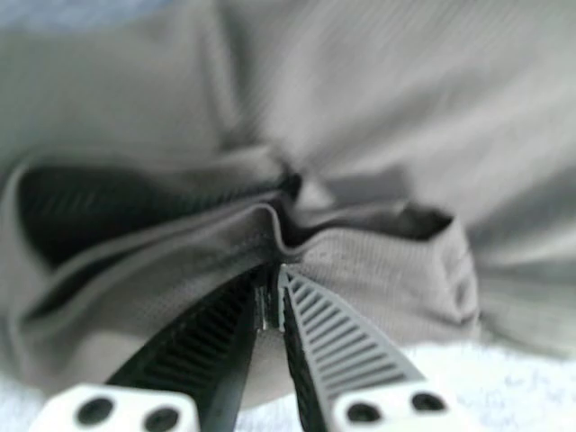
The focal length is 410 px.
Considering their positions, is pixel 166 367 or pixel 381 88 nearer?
pixel 166 367

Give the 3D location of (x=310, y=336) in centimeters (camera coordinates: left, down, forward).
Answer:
(-0.7, 2.8, 9.3)

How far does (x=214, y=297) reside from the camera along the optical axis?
0.108 m

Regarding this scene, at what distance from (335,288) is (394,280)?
1.9 centimetres

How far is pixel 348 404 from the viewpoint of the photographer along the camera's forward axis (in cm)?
7.1

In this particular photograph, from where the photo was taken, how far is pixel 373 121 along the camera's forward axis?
0.377 ft

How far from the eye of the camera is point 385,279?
5.10 inches

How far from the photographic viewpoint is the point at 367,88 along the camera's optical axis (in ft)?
0.366

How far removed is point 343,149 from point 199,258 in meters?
0.054

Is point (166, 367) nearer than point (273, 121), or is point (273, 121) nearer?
point (166, 367)

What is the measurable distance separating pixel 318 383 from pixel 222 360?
22 mm

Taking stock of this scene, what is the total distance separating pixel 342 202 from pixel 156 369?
0.070 meters

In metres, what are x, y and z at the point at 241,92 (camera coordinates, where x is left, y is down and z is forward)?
(0.010, -0.032, 0.108)

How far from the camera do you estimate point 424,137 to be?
0.118m

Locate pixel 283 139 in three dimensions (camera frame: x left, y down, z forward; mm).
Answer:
(-1, -20, 114)

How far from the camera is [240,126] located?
0.366 feet

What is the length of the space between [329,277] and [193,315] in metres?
0.046

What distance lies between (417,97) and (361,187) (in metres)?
0.029

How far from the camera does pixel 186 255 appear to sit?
0.406 ft

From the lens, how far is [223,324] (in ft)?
0.328
